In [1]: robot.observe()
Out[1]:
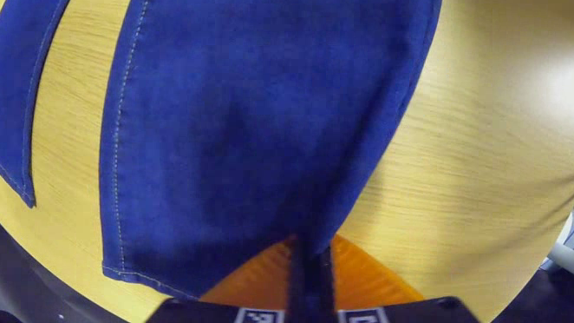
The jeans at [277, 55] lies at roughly 0.11 meters from the camera.
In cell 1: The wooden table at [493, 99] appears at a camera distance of 0.11 meters.
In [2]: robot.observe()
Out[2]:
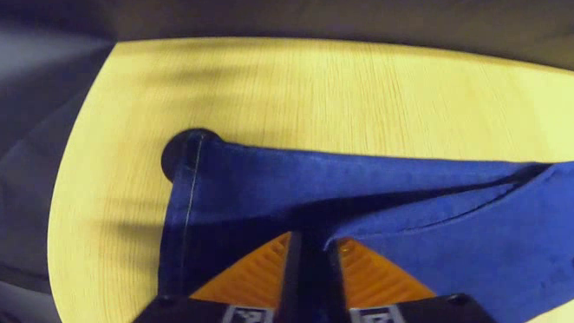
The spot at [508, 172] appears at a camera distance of 0.17 meters.
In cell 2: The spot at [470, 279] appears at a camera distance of 0.14 meters.
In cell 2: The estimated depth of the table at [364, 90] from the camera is 0.20 meters.
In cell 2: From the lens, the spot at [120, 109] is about 0.20 meters away.
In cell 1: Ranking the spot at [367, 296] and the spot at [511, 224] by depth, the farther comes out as the spot at [511, 224].
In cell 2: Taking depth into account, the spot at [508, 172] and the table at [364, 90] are 0.14 meters apart.
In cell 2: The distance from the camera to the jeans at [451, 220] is 0.16 meters.
